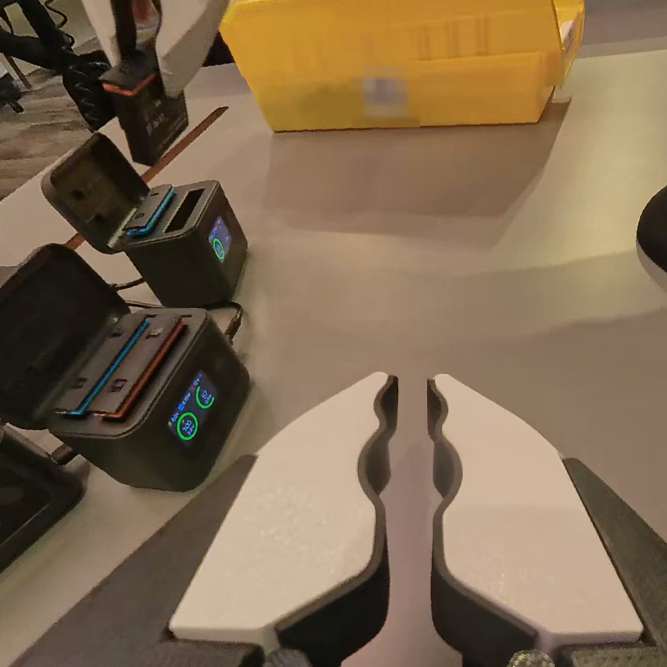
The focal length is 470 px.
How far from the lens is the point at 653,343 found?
0.204m

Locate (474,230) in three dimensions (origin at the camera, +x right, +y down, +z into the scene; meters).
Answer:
(0.098, -0.065, 0.313)

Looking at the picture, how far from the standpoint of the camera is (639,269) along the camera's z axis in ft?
0.794

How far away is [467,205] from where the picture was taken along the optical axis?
0.338 meters

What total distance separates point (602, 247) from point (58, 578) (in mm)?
325

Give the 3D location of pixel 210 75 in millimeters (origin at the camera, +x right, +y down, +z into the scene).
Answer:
(-148, -334, 747)

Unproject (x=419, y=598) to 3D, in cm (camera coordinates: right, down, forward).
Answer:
(3.2, 9.8, 15.6)

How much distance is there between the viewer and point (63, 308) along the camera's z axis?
0.791 feet

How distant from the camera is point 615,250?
0.258 meters

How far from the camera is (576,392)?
19.8cm

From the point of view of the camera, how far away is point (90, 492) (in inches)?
9.71

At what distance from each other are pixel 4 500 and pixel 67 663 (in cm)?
19.3

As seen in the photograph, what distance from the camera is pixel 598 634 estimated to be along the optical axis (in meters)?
0.051

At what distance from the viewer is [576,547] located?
6.4 centimetres

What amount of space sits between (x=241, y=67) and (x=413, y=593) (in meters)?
0.479
